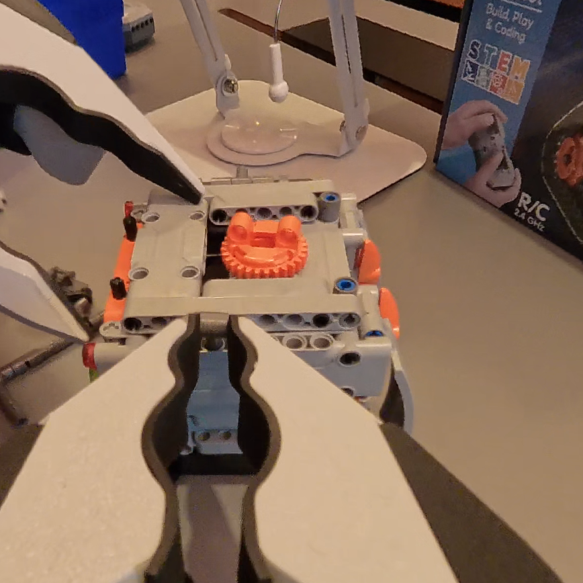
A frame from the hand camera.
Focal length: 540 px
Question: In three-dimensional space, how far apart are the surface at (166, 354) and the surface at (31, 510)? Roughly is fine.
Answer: Roughly 5 cm.

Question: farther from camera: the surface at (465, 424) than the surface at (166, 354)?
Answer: Yes.

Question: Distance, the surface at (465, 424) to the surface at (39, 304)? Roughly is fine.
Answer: Roughly 20 cm.

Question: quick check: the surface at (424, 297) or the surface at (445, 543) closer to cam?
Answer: The surface at (445, 543).

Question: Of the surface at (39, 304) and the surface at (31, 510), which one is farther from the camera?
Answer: The surface at (39, 304).

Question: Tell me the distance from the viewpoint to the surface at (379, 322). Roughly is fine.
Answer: Roughly 17 cm.

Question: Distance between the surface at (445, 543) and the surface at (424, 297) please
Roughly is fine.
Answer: Roughly 26 cm.

